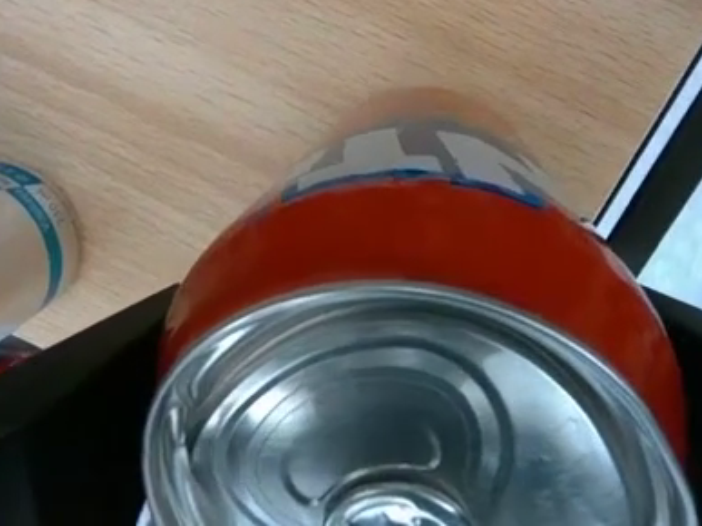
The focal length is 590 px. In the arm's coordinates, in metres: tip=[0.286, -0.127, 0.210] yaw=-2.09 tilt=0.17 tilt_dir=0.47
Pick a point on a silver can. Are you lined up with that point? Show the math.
Silver can: at (381, 405)
Spot straight below the gripper: (398, 307)
Offset right in the picture ≈ 0.000 m
Offset up in the picture ≈ 0.004 m
Picture right, in the arm's axes = (cos(yaw), sin(yaw)) = (cos(-2.09), sin(-2.09)) = (-0.496, -0.868)
Picture up, in the arm's axes = (-sin(yaw), cos(yaw)) = (0.868, -0.496)
Move = offset right × picture right + offset up × picture up = 0.000 × (-0.496, -0.868) + 0.004 × (0.868, -0.496) = (0.003, -0.002) m
Target = tip + move = (0.286, -0.127) + (0.003, -0.002) = (0.289, -0.129) m
Length of the move = √(0.003² + (-0.002)²) = 0.004 m
Lined up (within 0.02 m)? 0.004 < 0.02, so yes
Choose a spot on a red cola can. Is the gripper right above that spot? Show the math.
Red cola can: at (421, 363)
Spot straight below the gripper: (398, 307)
Offset right in the picture ≈ 0.005 m
Offset up in the picture ≈ 0.010 m, ignoring height (the point only appears below the landing spot because of the viewpoint)
Picture right, in the arm's axes = (cos(yaw), sin(yaw)) = (cos(-2.09), sin(-2.09)) = (-0.496, -0.868)
Picture up, in the arm's axes = (-sin(yaw), cos(yaw)) = (0.868, -0.496)
Move = offset right × picture right + offset up × picture up = 0.005 × (-0.496, -0.868) + 0.010 × (0.868, -0.496) = (0.006, -0.009) m
Target = tip + move = (0.286, -0.127) + (0.006, -0.009) = (0.292, -0.136) m
Length of the move = √(0.006² + (-0.009)²) = 0.011 m
Lined up (within 0.02 m)? 0.011 < 0.02, so yes
